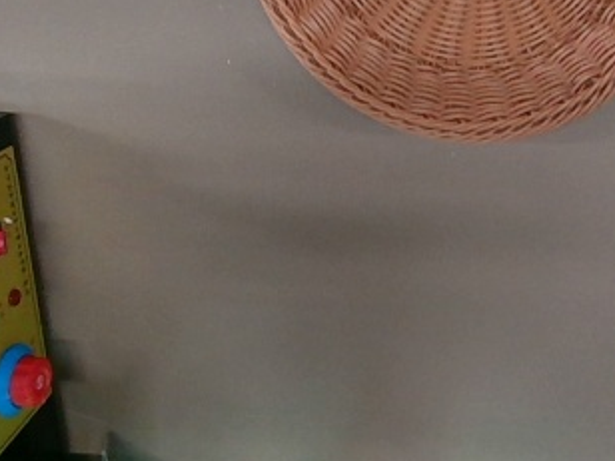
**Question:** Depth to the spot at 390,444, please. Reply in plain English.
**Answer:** I'd say 27 inches.

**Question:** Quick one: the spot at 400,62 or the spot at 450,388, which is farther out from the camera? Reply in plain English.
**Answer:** Farther: the spot at 450,388

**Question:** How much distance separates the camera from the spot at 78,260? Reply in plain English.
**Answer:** The camera is 27 inches from the spot at 78,260.

